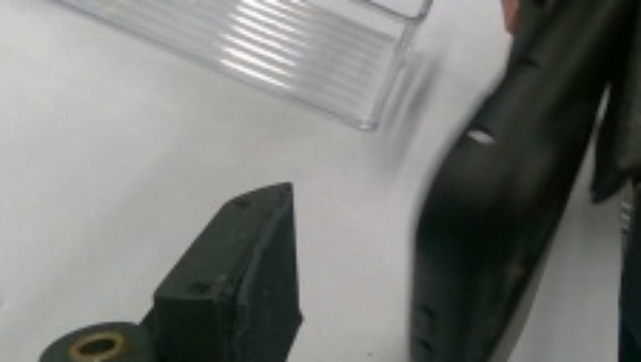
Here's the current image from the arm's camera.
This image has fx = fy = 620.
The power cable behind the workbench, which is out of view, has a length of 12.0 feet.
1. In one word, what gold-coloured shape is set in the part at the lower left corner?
Ring
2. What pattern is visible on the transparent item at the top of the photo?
Parallel straight ridges
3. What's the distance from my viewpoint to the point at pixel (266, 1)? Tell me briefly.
Maybe 0.394m.
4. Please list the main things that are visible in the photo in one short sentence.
A clear plastic item, an angular black part, a round black part and a large curved black part are visible against a white surface.
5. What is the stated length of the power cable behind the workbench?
The stated length of the power cable is 12.0 feet.
